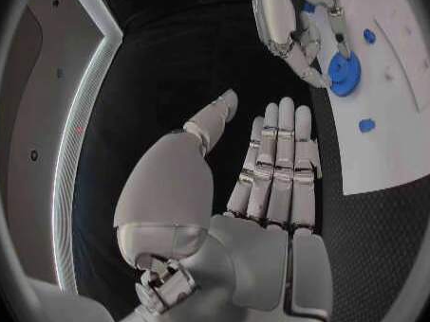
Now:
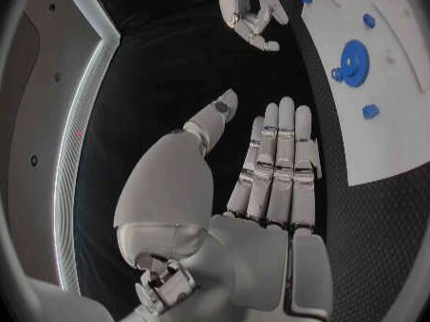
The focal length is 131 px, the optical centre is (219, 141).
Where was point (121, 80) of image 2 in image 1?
[122, 78]
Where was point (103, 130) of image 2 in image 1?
[104, 128]
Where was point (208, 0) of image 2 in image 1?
[212, 2]
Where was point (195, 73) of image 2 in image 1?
[196, 75]
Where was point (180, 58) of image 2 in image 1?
[182, 59]
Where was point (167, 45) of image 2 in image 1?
[169, 46]
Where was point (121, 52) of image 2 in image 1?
[124, 51]
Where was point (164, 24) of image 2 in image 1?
[167, 24]
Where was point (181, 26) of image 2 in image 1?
[184, 28]
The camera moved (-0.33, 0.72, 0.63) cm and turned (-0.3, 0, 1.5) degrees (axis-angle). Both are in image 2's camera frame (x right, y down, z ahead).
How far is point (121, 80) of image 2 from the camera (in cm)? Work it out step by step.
In image 1: (122, 78)
Lens distortion: too large to triangulate
Depth by eye ≈ 91.8 cm
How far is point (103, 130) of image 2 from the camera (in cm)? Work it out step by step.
In image 1: (104, 128)
Lens distortion: too large to triangulate
Depth by eye ≈ 75.4 cm
